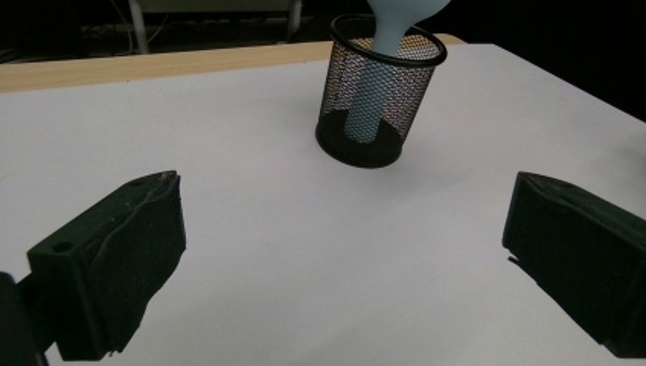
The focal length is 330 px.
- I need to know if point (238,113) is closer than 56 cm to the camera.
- Yep.
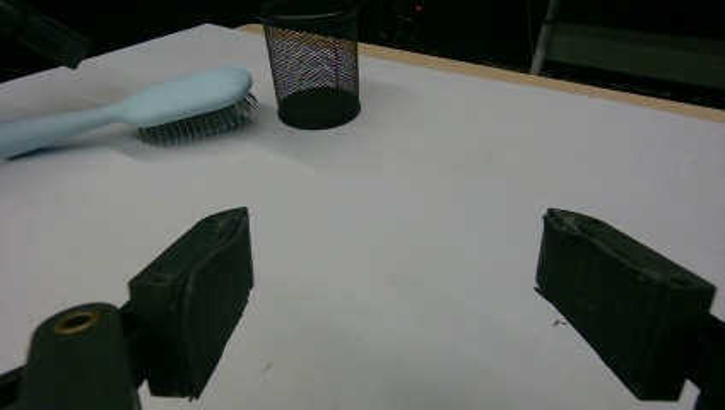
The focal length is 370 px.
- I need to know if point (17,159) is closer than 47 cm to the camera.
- Yep.
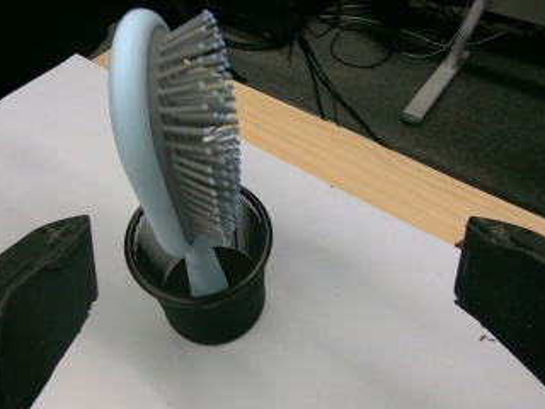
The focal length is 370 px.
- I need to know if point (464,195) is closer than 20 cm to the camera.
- Nope.
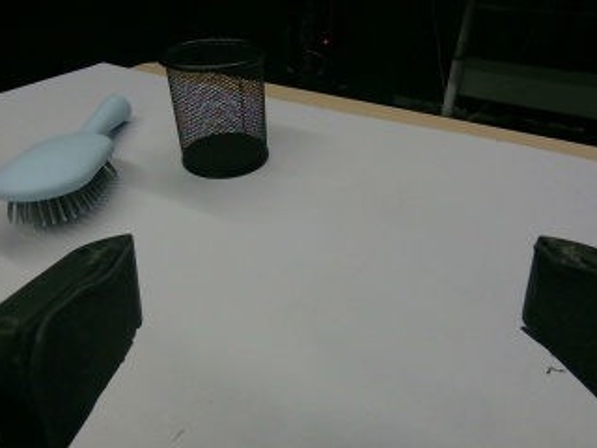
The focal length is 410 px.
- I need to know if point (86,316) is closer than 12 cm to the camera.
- Yep.
